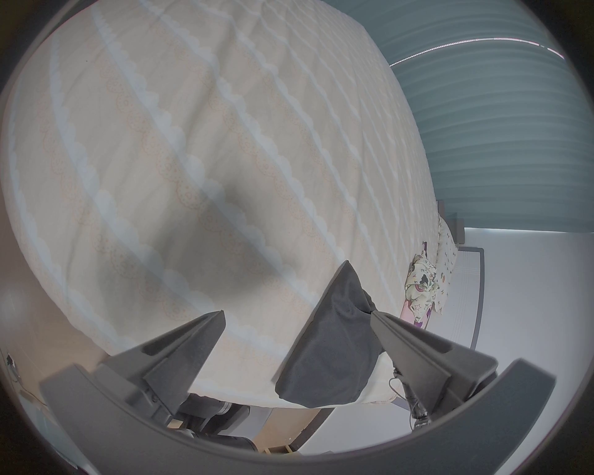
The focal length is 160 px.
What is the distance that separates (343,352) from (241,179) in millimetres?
288

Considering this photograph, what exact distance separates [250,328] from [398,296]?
0.482 m

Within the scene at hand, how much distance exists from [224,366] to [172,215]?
15.4 centimetres

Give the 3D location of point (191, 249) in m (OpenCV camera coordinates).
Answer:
(-0.085, 0.009, 0.117)

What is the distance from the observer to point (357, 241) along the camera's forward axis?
262 mm

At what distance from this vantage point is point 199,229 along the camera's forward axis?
0.121 m

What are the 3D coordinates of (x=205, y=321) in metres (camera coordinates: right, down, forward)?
(-0.048, 0.045, 0.074)

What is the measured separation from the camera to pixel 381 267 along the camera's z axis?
33.2 cm

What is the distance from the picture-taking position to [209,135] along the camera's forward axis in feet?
0.389

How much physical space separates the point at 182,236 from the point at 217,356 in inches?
4.66

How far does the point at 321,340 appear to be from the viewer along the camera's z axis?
19.1 cm

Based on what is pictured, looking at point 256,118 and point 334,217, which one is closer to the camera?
point 256,118

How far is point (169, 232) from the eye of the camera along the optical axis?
0.105 meters

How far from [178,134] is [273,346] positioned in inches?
9.24

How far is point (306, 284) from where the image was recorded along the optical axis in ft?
0.636

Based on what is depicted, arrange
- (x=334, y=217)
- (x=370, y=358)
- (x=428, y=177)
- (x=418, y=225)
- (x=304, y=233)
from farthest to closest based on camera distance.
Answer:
(x=428, y=177)
(x=418, y=225)
(x=370, y=358)
(x=334, y=217)
(x=304, y=233)

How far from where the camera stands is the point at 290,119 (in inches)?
6.71

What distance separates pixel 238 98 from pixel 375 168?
0.934ft

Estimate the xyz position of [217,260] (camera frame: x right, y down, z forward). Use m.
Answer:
(-0.068, 0.020, 0.130)

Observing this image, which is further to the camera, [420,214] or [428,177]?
[428,177]

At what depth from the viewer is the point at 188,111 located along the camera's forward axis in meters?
0.103

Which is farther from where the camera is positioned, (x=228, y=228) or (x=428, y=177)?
(x=428, y=177)

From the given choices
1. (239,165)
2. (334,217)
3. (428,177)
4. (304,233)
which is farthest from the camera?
(428,177)
